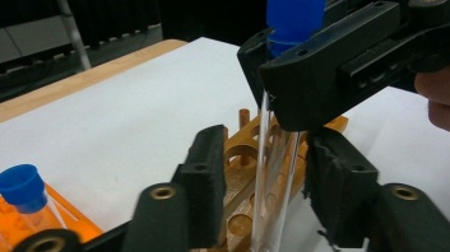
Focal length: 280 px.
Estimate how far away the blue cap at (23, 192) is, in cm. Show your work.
Real size ≈ 2.2 cm
Edge pixels: (10, 168), (33, 211)
Size in pixels = √((33 - 10)² + (211 - 168)²) = 49 px
Depth = focal length · real size / size in pixels = 280 · 2.2 / 49 = 12.6 cm
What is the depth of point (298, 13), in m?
0.079
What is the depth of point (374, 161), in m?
0.299
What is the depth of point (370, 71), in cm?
7.8
